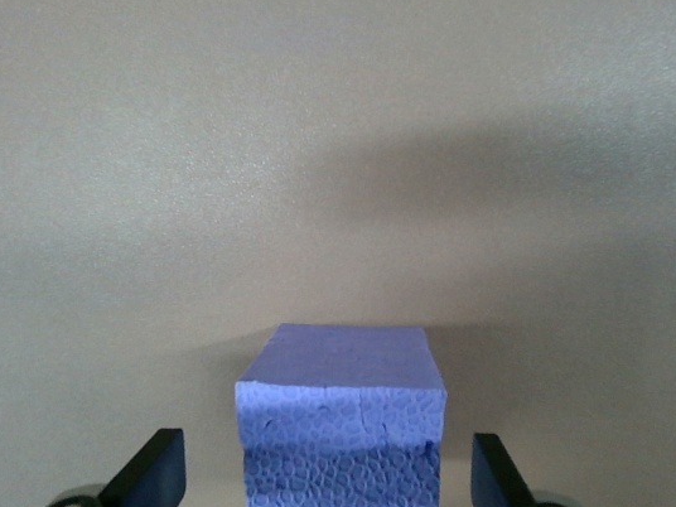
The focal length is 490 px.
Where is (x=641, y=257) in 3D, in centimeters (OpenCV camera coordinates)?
(11.9, 0.2, 18.5)

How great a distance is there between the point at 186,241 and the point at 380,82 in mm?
97

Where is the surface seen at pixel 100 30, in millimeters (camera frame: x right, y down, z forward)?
(-88, -82, 187)

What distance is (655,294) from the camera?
0.187m

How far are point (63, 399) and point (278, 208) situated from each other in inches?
4.96

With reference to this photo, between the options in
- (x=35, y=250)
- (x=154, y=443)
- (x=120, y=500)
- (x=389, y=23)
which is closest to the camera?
(x=120, y=500)

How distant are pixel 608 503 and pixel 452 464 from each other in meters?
0.071

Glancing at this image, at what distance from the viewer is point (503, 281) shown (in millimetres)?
191

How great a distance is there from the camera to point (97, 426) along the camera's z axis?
0.213 m

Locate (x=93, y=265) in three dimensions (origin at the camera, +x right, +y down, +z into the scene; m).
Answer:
(-0.099, 0.005, 0.201)

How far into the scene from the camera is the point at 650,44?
0.173 meters

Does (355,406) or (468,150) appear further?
(468,150)

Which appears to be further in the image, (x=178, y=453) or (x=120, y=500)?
(x=178, y=453)

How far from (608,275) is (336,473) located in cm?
13.0

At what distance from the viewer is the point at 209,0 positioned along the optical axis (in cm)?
18.2

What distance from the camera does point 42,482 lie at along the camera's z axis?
8.65 inches

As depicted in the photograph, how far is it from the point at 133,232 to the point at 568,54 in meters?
0.179

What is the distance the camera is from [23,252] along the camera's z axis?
0.666 ft

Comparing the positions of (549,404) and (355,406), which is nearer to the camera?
(355,406)

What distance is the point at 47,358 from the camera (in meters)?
0.210

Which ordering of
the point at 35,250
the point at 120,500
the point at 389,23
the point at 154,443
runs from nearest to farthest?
the point at 120,500 < the point at 154,443 < the point at 389,23 < the point at 35,250

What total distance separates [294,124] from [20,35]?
10.7cm

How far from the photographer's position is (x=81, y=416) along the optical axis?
213 mm
